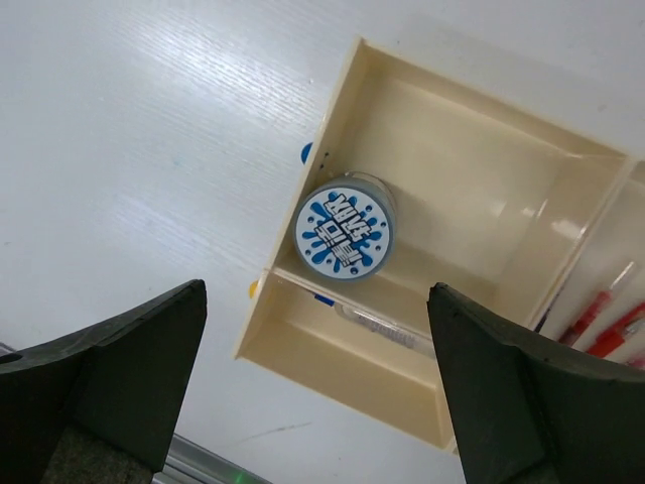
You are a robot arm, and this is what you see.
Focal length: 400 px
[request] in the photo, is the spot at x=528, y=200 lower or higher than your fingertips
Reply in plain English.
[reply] In the photo, the spot at x=528, y=200 appears higher than the fingertips.
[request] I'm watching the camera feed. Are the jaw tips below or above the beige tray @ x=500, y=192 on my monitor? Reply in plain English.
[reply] In the frame, the jaw tips are below the beige tray @ x=500, y=192.
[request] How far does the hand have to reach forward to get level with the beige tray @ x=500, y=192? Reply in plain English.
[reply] The fingertips would draw level with the beige tray @ x=500, y=192 after a forward move of 5 inches.
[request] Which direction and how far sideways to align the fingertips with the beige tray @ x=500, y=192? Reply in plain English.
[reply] Seen from the wrist camera, the beige tray @ x=500, y=192 is offset from the fingertips by 5 inches to the right.
